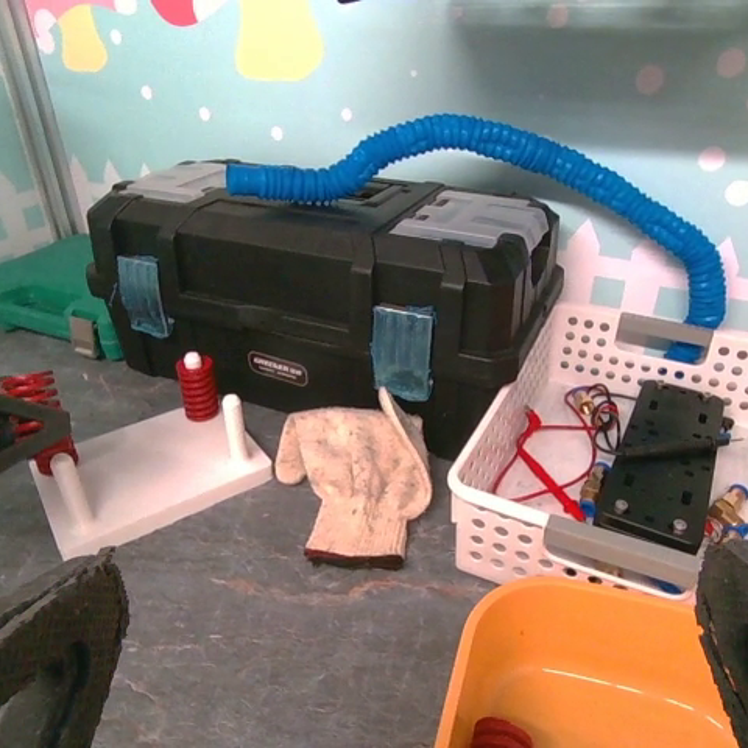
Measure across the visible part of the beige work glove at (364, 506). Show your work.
Actual size ≈ 12.2 cm
Opposite edges: (337, 409), (382, 568)
Size in pixels = √((382 - 337)² + (568 - 409)²) = 165 px
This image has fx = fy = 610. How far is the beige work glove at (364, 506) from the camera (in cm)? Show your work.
Depth = focal length × actual size / size in pixels = 610 × 12.2 / 165 = 45.1 cm
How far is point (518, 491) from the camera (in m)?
0.463
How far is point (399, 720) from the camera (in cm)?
31.9
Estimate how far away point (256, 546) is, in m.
0.422
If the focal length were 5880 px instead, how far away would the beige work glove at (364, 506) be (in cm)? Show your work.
Depth = focal length × actual size / size in pixels = 5880 × 12.2 / 165 = 434.8 cm
